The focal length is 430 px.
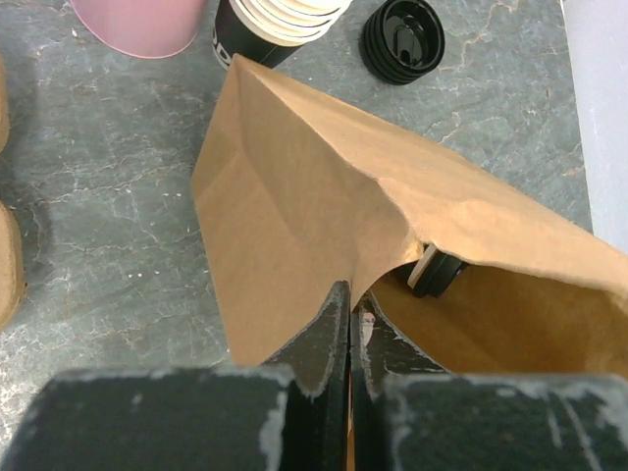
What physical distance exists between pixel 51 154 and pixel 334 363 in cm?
36.0

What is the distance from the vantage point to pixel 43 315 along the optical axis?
1.135 feet

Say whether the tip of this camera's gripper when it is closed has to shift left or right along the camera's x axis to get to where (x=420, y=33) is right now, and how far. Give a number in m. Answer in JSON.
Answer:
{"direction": "right", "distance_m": 0.112}

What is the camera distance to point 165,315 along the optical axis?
38.3 centimetres

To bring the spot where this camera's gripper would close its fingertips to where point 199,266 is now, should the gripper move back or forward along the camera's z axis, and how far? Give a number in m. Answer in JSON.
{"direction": "forward", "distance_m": 0.251}

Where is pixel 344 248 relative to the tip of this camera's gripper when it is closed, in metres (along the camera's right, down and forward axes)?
(-0.003, -0.015, -0.007)

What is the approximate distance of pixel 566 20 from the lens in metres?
0.727

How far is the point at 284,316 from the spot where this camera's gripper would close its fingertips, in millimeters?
38

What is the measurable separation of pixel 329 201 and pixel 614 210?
0.739m

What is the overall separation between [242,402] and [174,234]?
378 mm

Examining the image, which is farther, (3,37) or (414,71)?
(414,71)

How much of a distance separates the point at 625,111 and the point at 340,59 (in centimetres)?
51.8

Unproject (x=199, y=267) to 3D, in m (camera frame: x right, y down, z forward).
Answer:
(-0.103, 0.029, 0.399)

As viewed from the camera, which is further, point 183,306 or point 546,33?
point 546,33

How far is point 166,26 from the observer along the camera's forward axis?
353 mm

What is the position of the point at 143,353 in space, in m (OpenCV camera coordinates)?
(-0.143, 0.100, 0.373)

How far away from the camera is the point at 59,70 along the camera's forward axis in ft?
1.197

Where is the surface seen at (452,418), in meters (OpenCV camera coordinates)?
(0.010, 0.014, 0.030)

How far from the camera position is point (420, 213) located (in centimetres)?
11.9

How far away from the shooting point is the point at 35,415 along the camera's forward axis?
3.4cm

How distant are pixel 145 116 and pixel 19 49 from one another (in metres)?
0.098

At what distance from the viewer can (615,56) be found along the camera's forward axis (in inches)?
26.07

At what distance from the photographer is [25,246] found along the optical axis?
345 mm

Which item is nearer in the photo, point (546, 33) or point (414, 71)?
point (414, 71)

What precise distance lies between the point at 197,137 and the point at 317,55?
0.556 feet

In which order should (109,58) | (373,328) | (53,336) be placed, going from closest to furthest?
1. (373,328)
2. (53,336)
3. (109,58)

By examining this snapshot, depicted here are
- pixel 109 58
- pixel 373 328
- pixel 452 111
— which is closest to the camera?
pixel 373 328
